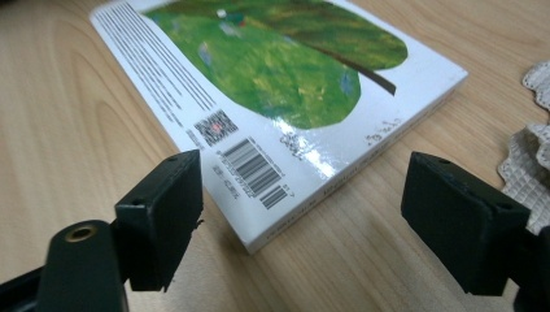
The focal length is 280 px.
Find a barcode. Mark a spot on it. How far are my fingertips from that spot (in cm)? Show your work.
Where the fingertips would meet: pixel (296, 172), depth ≈ 11.2 cm
Barcode: pixel (251, 165), depth ≈ 11.3 cm
Ahead = object depth - fingertip depth = 11.3 - 11.2 = 0.1 cm
Right of the fingertips ≈ -1.8 cm
Down from the fingertips ≈ -0.2 cm
Distance = sqrt(ahead^2 + right^2 + down^2) = sqrt(0.1^2 + (-1.8)^2 + (-0.2)^2) = 1.8 cm
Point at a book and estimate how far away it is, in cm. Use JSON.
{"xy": [286, 85], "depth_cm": 13.2}
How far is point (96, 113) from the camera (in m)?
0.147
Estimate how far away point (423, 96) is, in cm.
12.6
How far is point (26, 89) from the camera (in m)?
0.157
